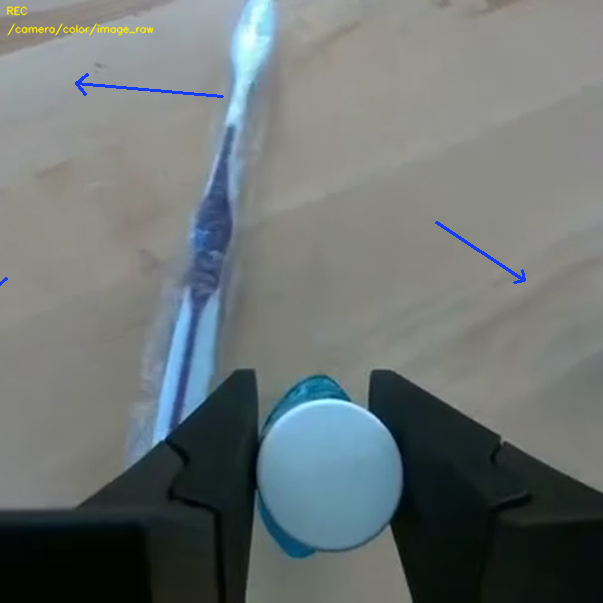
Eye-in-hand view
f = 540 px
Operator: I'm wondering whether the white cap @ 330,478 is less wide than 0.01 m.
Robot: no
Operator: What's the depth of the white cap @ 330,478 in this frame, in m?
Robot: 0.082
